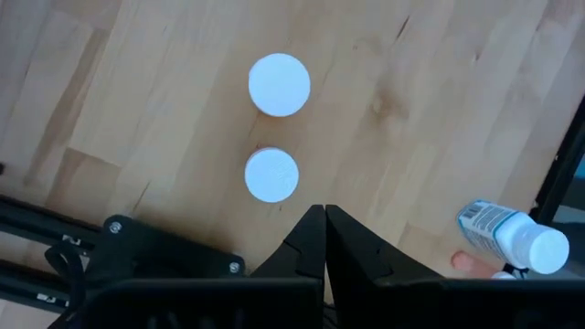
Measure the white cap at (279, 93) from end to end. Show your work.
Physical span ≈ 4.5 cm
Edge pixels: (279, 53), (279, 116)
Span in pixels = 116 - 53 = 63 px
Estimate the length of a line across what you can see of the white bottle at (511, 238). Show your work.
Physical span ≈ 4.8 cm
Edge pixels: (501, 258), (524, 213)
Span in pixels = √((524 - 501)² + (258 - 213)²) = 51 px
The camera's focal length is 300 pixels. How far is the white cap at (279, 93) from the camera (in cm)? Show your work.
Distance from the camera = focal length × physical span / span in pixels = 300 × 4.5 / 63 = 21.4 cm
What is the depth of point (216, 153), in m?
0.276
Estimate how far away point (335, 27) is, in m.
0.280
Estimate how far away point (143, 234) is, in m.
0.250
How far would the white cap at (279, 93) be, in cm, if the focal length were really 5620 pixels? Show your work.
Distance from the camera = focal length × physical span / span in pixels = 5620 × 4.5 / 63 = 401.4 cm
